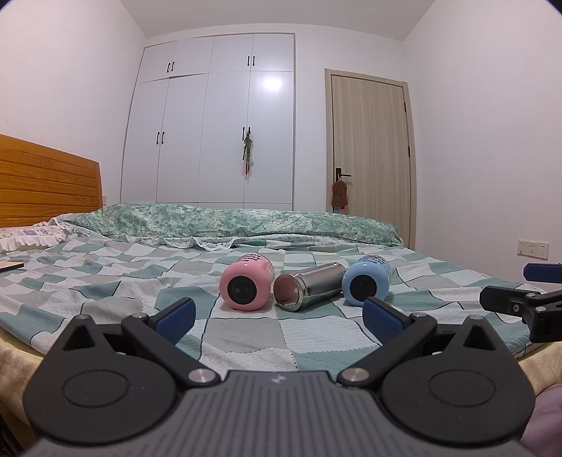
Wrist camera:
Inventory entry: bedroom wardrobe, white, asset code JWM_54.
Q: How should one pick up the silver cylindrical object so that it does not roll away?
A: Grasp it gently around its sides.
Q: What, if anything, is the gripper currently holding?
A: The gripper is not holding anything.
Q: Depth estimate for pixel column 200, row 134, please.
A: 2.29 m.
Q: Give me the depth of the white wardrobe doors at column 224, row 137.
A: 2.30 m.
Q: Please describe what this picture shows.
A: The picture shows a bedroom in which three rounded objects, one pink, one silver and one blue, lie on a bed with a checked sheet, with a white wardrobe and a wooden door behind them.
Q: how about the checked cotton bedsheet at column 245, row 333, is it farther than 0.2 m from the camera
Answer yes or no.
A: Yes.
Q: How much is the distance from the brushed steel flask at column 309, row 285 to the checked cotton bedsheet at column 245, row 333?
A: 0.14 m.
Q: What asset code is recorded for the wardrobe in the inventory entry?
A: The recorded asset code is JWM_54.
